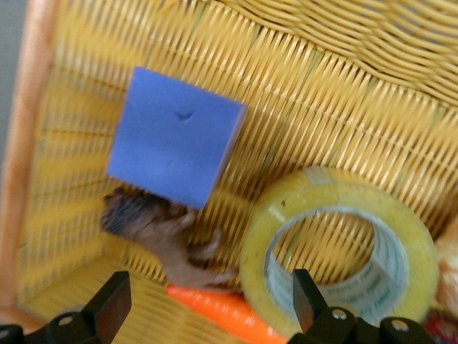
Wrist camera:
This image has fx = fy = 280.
Write the position of the carrot relative to the camera as x, y, z, in mm, using the axes x right, y down, z forward.
[-2, 103, 207]

State the position of the tape relative to the fingertips of the gripper as x, y, z values in mm, with the camera axes being x right, y down, z forward.
[111, 8, 3]

Assuming the axes x right, y down, z forward, what is the location of the brown toy animal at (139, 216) in mm relative to the camera?
[-64, 31, 194]

